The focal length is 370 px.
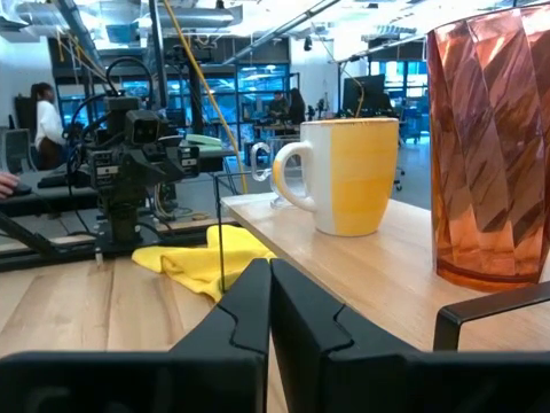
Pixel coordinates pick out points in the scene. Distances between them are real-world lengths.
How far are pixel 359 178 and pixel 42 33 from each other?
6036 millimetres

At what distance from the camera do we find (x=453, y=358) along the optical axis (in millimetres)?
38

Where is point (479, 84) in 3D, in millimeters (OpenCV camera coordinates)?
(111, -67, 215)

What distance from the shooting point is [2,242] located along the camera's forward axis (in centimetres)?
73.0

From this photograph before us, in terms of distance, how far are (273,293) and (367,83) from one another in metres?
4.593

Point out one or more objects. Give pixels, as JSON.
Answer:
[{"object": "person", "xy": [47, 115]}]

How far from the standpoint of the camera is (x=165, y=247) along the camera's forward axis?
0.718 meters

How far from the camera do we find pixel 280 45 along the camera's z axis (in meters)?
5.451

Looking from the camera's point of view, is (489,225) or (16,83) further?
(16,83)

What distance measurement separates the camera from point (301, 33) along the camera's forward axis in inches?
211.66

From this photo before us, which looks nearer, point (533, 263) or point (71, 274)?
point (533, 263)

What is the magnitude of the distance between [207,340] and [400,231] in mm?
324

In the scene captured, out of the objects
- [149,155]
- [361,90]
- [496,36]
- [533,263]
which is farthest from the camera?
[361,90]

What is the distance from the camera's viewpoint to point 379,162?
0.319 meters

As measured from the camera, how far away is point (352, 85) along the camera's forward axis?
14.460 ft

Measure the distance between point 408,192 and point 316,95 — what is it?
2153 mm

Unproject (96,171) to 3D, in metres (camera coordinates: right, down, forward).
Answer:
(-0.281, -0.055, 0.562)

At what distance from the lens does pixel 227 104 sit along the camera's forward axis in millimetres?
5554
